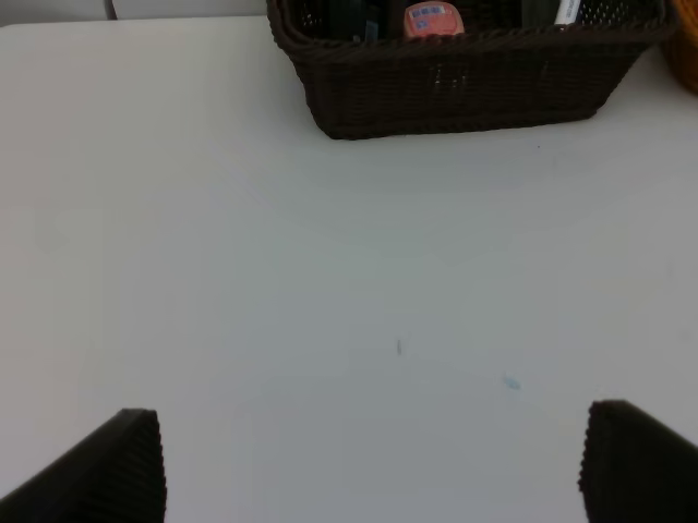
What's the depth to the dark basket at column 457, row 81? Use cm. 34.7 cm
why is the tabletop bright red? it isn't red, it's white
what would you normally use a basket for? holding or storing small items
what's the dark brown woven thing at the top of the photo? a wicker-style basket
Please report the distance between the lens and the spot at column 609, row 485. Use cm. 11.0 cm
